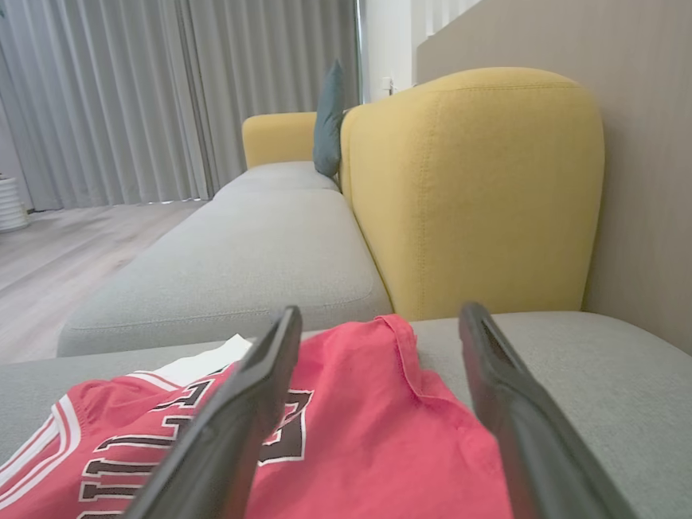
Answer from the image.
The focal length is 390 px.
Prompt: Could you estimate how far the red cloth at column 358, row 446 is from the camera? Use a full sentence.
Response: The scene depth at the red cloth at column 358, row 446 is 27.9 cm.

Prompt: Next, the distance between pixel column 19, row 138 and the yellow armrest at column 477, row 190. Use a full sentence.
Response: The yellow armrest at column 477, row 190 lies at a distance from pixel column 19, row 138 of about 437.5 cm.

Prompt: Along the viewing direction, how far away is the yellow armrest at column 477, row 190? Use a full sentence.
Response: The camera is separated from the yellow armrest at column 477, row 190 by 55.3 cm.

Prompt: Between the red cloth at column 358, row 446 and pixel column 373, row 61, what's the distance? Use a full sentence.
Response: The distance separating the red cloth at column 358, row 446 and pixel column 373, row 61 is roughly 305.2 cm.

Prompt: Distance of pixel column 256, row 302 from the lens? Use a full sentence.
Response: Looking through the camera, pixel column 256, row 302 is about 66.4 cm away.

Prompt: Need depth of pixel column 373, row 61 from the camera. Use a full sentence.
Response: The distance from the camera to pixel column 373, row 61 is 289.9 cm.

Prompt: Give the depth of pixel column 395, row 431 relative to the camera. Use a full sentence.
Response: The camera sees pixel column 395, row 431 at a depth of 29.4 cm.

